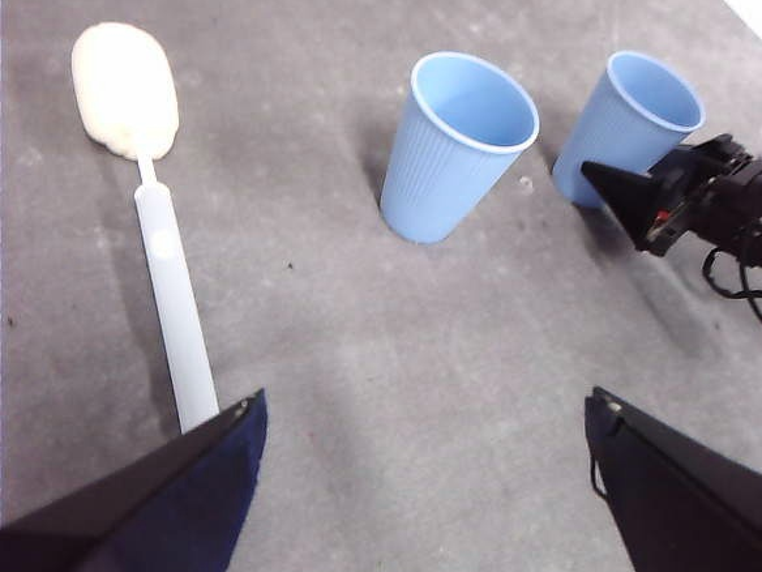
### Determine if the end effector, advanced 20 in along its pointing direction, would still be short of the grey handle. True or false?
False.

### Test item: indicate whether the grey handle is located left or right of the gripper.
From what I can see, left.

